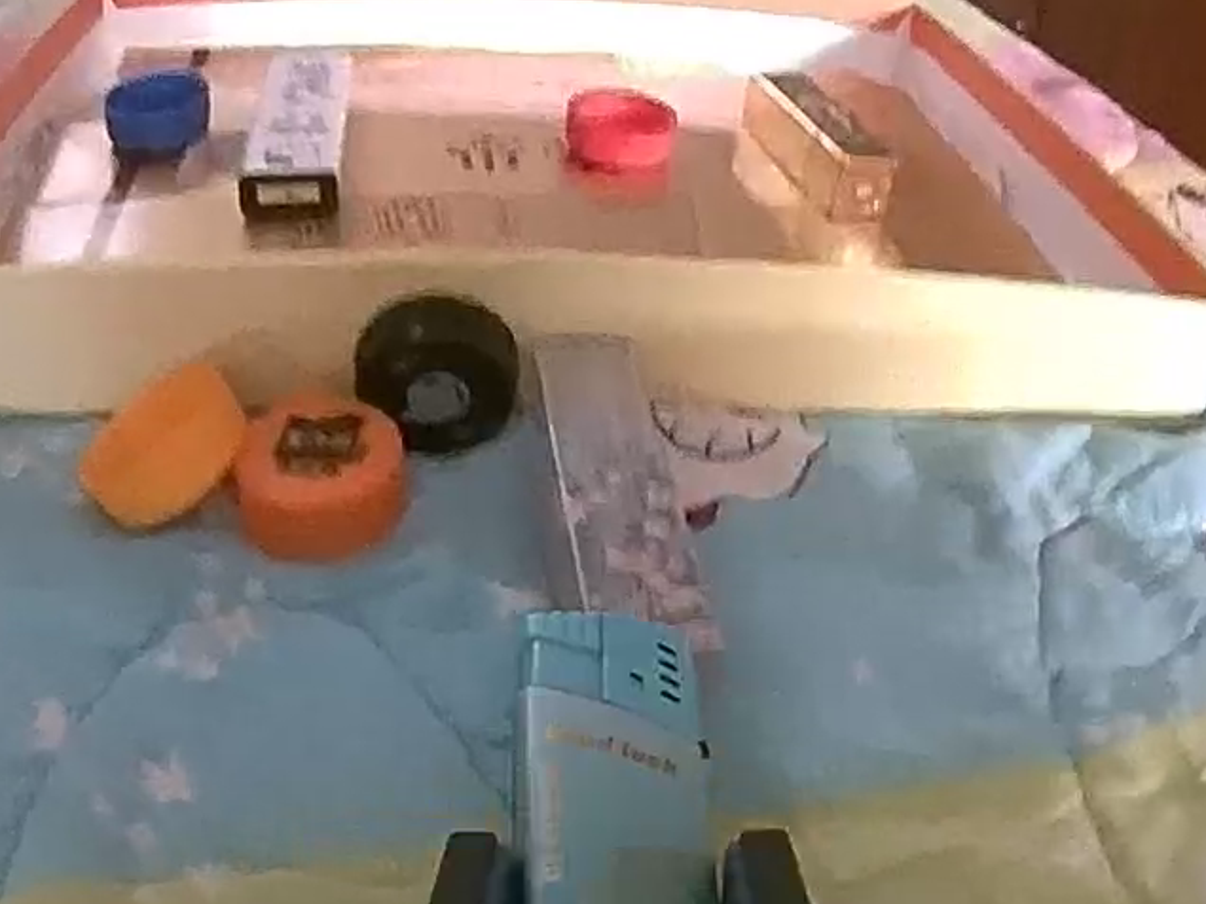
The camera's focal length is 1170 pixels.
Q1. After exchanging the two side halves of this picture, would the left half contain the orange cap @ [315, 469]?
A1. no

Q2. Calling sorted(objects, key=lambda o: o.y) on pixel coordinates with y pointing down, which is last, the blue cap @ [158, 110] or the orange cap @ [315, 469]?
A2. the orange cap

